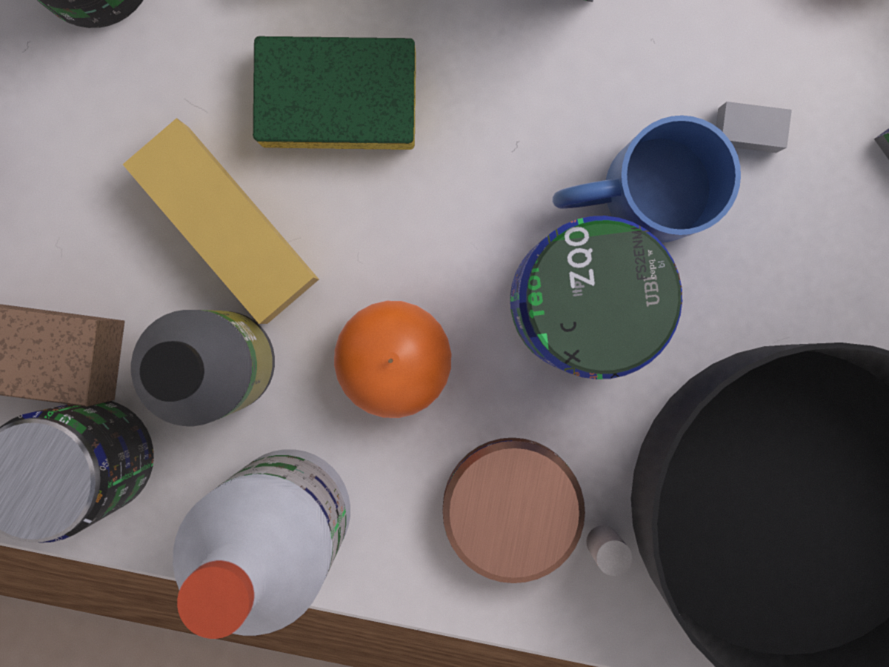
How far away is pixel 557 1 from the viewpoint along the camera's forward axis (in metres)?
0.919

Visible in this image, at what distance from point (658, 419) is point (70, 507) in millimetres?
351

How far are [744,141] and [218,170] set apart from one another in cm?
31.3

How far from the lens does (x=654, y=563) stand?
0.816 meters

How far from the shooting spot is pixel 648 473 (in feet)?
2.798

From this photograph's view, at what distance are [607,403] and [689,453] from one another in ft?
0.193

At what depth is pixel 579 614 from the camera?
92.2cm

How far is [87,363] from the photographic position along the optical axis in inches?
33.34

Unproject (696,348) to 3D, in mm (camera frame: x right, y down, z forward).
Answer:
(156, 9, 921)

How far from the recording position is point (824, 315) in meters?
0.921

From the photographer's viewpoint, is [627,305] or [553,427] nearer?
[627,305]

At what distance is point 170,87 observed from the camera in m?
0.920

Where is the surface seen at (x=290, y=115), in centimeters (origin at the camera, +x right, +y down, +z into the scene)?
(-9.1, -12.8, 88.1)

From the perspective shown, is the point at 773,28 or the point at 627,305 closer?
the point at 627,305

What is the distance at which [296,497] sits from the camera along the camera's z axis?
73.7 cm

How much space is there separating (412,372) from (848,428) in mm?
276
